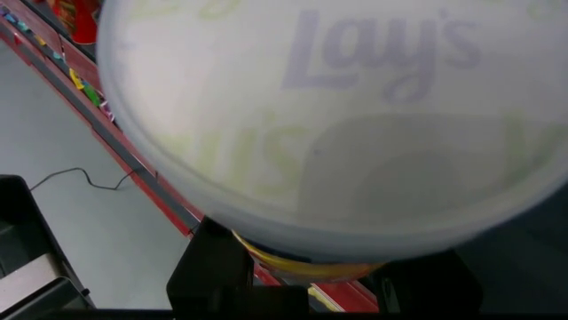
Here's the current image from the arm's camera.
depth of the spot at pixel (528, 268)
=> 0.248 m.
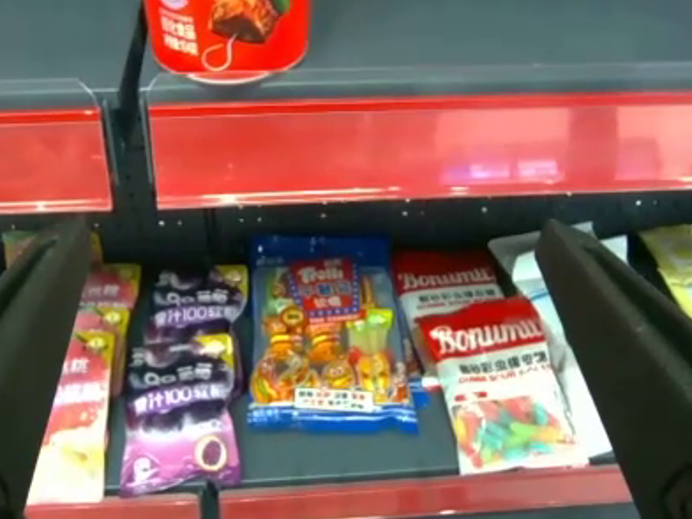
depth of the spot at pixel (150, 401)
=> 0.540 m.
